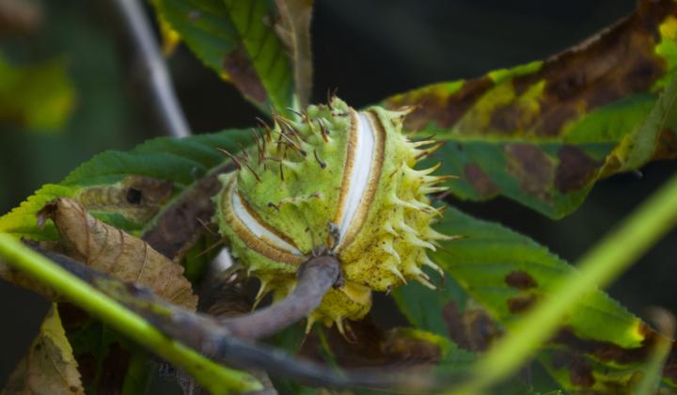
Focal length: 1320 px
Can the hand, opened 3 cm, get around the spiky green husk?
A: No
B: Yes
A
